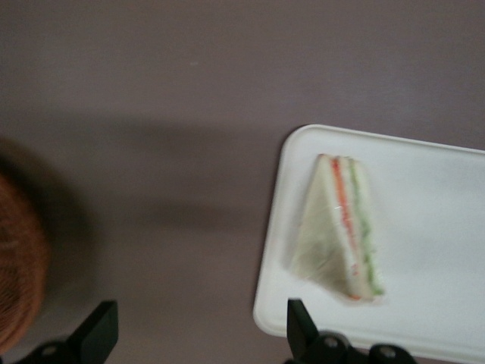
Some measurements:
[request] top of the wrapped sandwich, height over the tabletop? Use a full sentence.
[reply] Measured up from the tabletop, the highest point of the wrapped sandwich is at 11cm.
